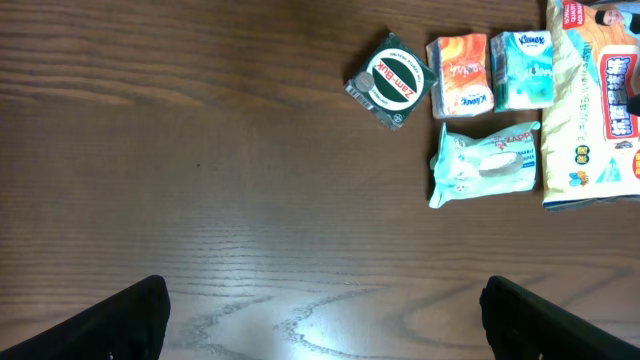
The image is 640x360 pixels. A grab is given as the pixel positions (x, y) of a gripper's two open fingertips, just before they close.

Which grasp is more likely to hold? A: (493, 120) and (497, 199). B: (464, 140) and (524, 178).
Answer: A

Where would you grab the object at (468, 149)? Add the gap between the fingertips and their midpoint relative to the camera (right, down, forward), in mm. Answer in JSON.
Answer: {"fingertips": [[475, 203], [500, 119]], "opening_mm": 90, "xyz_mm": [169, -19, 330]}

